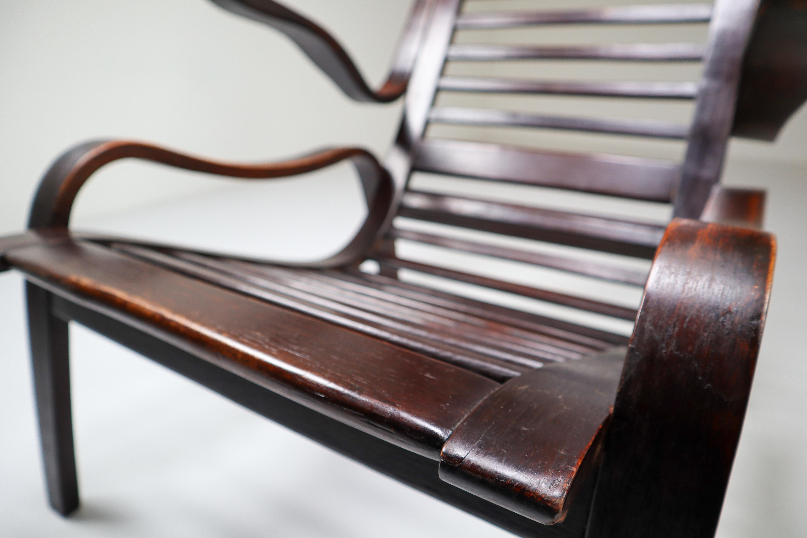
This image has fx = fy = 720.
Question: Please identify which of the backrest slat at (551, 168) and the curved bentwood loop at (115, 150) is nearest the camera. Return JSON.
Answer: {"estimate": "curved bentwood loop"}

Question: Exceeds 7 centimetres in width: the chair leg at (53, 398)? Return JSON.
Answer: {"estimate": false}

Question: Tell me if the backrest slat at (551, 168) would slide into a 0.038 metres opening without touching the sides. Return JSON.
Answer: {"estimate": false}

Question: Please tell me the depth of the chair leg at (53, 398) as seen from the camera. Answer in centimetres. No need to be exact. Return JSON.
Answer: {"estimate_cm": 90}

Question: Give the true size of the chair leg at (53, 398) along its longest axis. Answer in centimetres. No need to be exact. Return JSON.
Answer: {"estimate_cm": 29}

